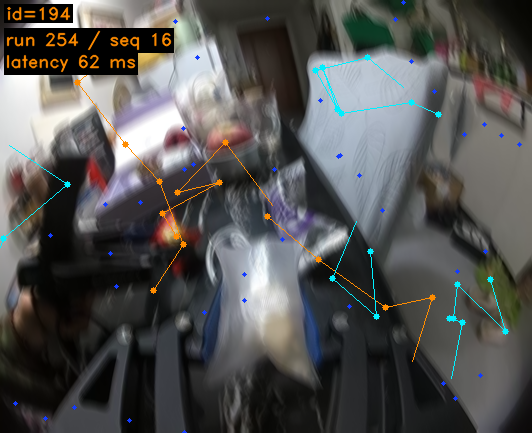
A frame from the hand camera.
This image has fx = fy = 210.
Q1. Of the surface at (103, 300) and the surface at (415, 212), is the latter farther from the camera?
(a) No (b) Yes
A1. (b)

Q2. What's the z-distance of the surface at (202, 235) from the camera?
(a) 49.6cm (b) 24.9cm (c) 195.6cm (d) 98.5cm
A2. (b)

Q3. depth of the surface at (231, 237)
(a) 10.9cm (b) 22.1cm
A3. (b)

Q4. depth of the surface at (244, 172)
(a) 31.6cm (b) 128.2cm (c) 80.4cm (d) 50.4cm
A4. (a)

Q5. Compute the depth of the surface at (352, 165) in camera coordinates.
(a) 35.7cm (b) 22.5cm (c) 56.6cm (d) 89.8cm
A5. (a)

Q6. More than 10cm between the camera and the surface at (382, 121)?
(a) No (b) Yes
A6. (b)

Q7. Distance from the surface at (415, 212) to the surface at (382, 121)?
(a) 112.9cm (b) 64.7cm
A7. (a)

